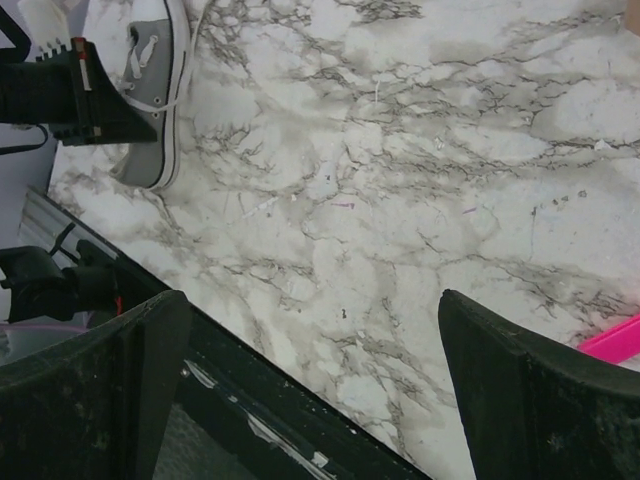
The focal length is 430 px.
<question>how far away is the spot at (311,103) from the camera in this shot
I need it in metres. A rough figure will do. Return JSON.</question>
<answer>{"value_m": 0.45}</answer>
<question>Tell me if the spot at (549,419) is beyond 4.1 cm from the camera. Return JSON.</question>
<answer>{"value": true}</answer>
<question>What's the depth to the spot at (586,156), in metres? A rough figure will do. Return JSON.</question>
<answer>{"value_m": 0.32}</answer>
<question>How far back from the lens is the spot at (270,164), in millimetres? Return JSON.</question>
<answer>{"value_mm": 479}</answer>
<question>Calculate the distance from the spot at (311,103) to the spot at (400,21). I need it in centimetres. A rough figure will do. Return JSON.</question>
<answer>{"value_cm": 12}</answer>
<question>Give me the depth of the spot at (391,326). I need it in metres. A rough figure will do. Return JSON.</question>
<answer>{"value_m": 0.40}</answer>
